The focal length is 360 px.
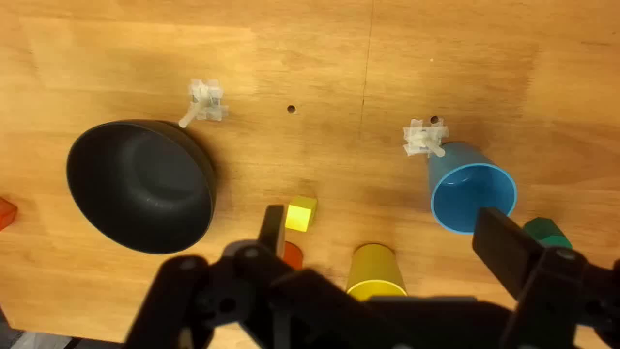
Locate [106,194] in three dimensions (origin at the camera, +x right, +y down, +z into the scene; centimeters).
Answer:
(-25.8, 2.2, 44.9)

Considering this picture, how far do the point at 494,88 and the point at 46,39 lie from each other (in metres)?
0.497

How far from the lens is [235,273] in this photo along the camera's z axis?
0.366 feet

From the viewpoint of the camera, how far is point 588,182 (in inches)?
15.78

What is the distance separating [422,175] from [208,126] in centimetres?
26.3

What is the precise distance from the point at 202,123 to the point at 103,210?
16.7 centimetres

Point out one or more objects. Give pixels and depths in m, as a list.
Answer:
- yellow block (301, 213): 0.432 m

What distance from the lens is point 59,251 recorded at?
55.4cm

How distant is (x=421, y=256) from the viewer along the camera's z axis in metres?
0.473

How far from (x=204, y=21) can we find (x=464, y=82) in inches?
11.04

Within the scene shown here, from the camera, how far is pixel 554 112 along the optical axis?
37.2cm

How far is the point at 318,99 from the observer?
1.301ft

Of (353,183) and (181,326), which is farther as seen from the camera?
(353,183)

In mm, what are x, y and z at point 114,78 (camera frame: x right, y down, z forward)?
(-230, -115, 416)

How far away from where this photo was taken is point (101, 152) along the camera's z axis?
0.421 meters

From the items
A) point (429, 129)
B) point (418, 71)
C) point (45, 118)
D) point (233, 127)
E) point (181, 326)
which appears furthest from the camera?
point (45, 118)

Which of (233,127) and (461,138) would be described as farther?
(233,127)

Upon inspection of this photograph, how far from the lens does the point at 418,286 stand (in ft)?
1.627
